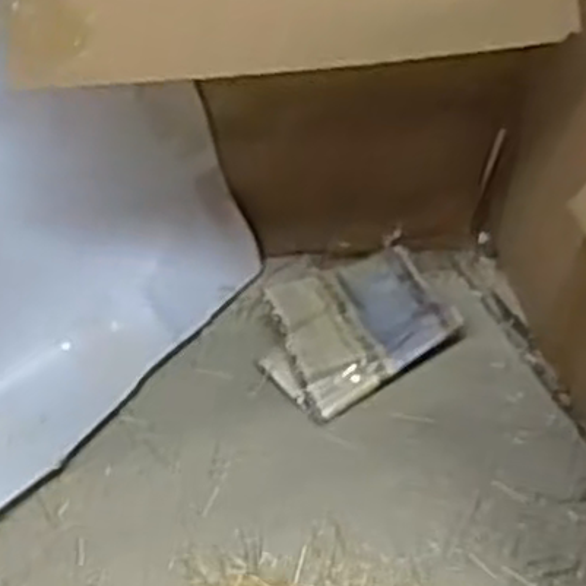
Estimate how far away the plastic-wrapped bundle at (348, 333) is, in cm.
79.2
